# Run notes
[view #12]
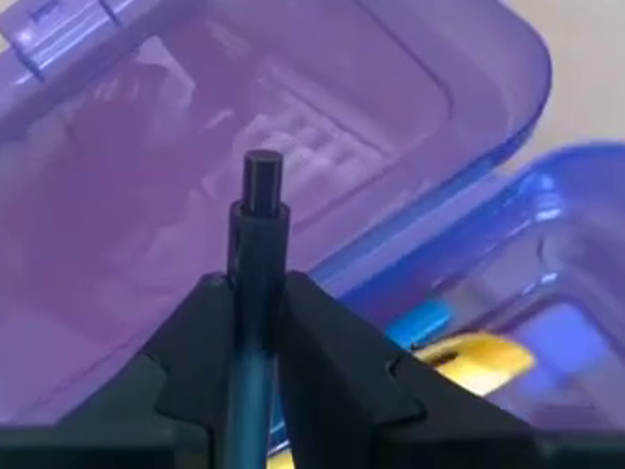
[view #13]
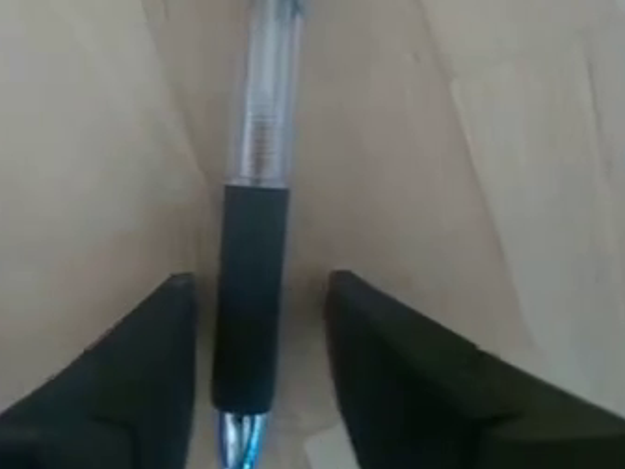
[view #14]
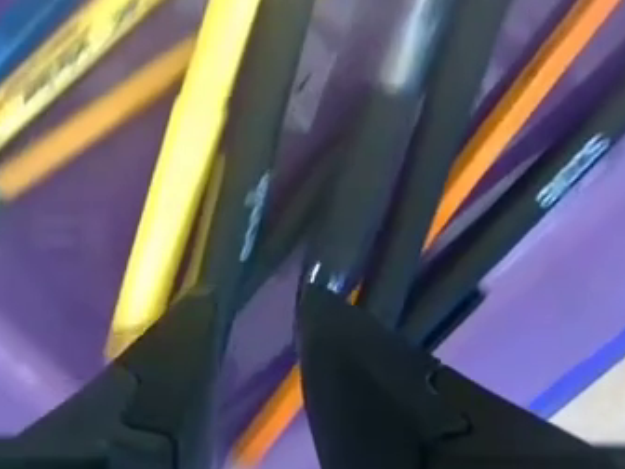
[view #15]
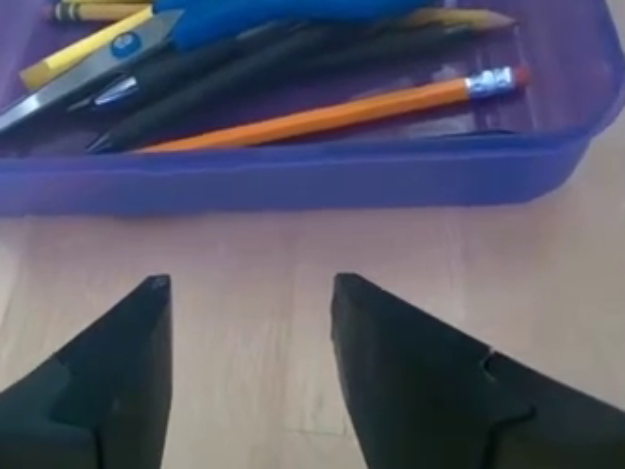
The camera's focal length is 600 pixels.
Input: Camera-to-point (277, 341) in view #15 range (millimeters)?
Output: ~172 mm
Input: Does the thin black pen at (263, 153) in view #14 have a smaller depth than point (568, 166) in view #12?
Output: yes
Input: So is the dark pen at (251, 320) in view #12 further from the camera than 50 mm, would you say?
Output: yes
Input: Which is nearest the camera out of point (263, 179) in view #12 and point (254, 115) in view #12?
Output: point (263, 179) in view #12
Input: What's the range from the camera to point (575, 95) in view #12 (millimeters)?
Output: ~187 mm
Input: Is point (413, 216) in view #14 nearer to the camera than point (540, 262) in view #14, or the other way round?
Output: point (413, 216) in view #14
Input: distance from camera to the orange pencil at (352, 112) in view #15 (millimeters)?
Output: ~198 mm
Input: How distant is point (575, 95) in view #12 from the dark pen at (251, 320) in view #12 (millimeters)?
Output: ~134 mm
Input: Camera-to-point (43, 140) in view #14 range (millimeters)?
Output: ~124 mm
